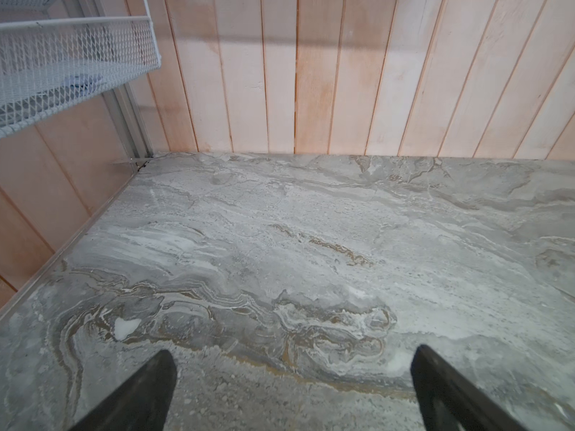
Input: How far is point x=59, y=347 from me, looking through this camera?
a) 19.0 cm
b) 33.7 cm
Output: a
Input: How far is point x=35, y=117 from me, looking through this camera?
a) 30.1 cm
b) 11.2 cm
c) 49.4 cm
d) 18.4 cm
Output: d
Input: How far is point x=496, y=249 from me, looking through this camera?
a) 26.4 cm
b) 44.6 cm
c) 15.6 cm
Output: a
Input: How far is point x=80, y=250 from me, looking through this camera?
a) 51.9 cm
b) 101.9 cm
c) 26.5 cm
Output: c
Input: How far is point x=185, y=300 from me, looking through this camera?
a) 8.9 cm
b) 21.9 cm
c) 14.0 cm
d) 34.4 cm
Output: b
Input: How far is point x=236, y=369 from me, looking through this camera?
a) 24.8 cm
b) 17.7 cm
Output: b
Input: Is the separation between point x=496, y=63 and the camera under 18 cm?
a) No
b) Yes
Output: a
Input: how far point x=496, y=63 from point x=35, y=117
a) 124.4 cm
b) 57.6 cm
c) 84.6 cm
d) 182.8 cm
Output: b
